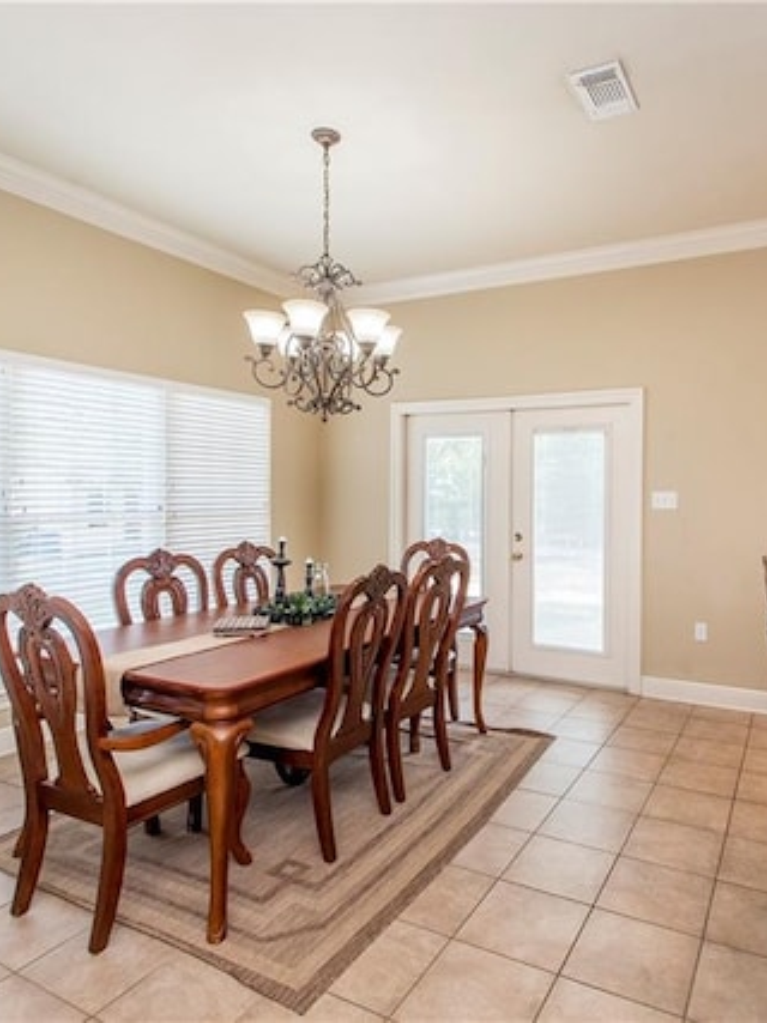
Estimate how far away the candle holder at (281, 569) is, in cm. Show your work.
Endpoints: (279, 537), (284, 600)
True span ≈ 30.6 cm
Apparent span = sqrt((284 - 279)^2 + (600 - 537)^2) = 63 px
Focal length ≈ 650 px
Distance = focal length * true span / apparent span = 650 * 30.6 / 63 = 315.7 cm
